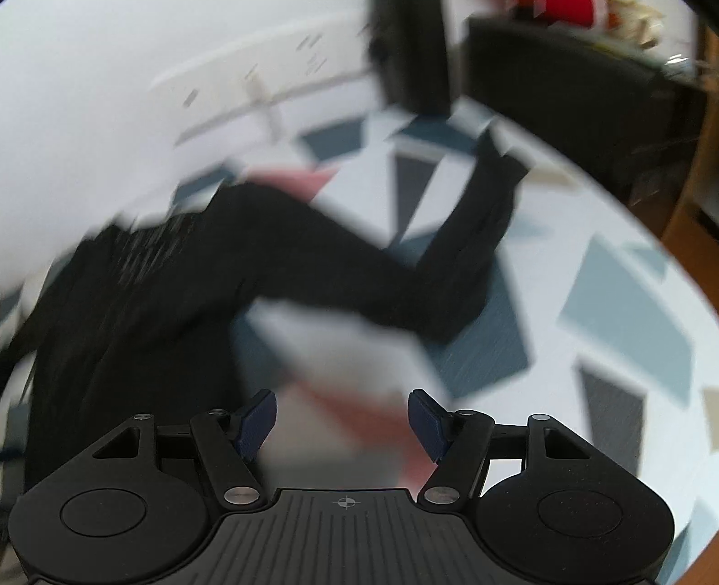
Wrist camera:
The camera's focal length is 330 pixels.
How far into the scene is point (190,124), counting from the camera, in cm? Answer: It's roughly 37 centimetres from the lens.
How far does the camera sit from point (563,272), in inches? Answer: Maybe 9 inches.
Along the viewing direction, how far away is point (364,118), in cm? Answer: Maybe 44 centimetres.
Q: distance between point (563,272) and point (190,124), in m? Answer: I get 0.45 metres.
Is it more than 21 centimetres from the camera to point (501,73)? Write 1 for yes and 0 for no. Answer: 1
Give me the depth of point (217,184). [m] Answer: About 0.39 metres.
